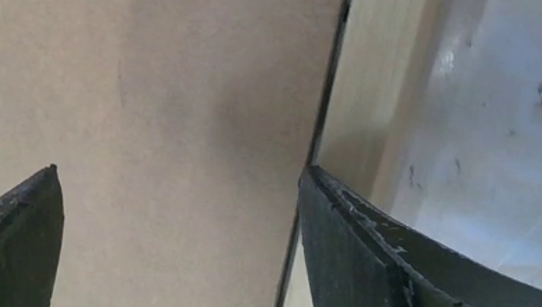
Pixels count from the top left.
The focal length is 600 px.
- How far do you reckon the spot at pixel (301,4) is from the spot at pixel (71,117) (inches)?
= 3.8
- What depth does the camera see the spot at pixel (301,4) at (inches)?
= 5.7
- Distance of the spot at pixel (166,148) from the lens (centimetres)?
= 18.4
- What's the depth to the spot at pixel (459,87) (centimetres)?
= 14.4
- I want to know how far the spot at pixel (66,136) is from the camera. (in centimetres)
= 20.4
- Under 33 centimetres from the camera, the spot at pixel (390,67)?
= yes
